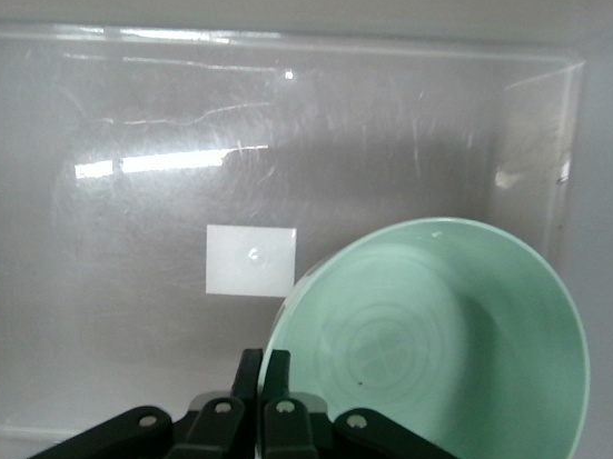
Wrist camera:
Along the viewing direction, how far away is the spot at pixel <234, 22> (centimeters)? Leave out the unit. 19.5
The spot at pixel <579, 78> — depth (centimeters)? Leave out the unit. 20.4
The spot at pixel <329, 352> and the spot at pixel <234, 22>: distance (centimeters)? Leave out the unit. 15.7
distance from camera to the box located at <155, 157> (centimeters)? Leave out the unit. 20.8
How far from the camera would you say the spot at pixel <69, 161> is (centimeters)? Leave out the unit. 20.8
